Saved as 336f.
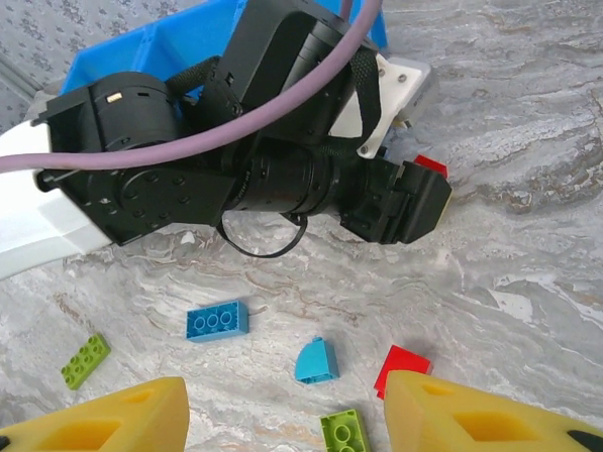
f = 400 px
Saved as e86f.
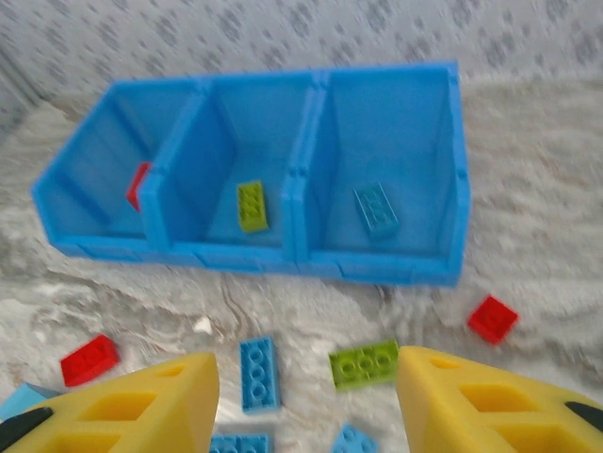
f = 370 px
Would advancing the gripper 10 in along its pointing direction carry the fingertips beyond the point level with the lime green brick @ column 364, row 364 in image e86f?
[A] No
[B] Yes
[B] Yes
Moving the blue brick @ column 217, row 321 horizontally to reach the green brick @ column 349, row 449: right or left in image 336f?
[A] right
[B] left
[A] right
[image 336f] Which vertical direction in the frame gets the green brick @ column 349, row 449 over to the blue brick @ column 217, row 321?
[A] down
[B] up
[B] up
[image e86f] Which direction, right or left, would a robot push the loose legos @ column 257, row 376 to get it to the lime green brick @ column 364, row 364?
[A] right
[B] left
[A] right
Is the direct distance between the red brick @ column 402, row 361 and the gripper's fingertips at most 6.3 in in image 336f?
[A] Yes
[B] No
[B] No
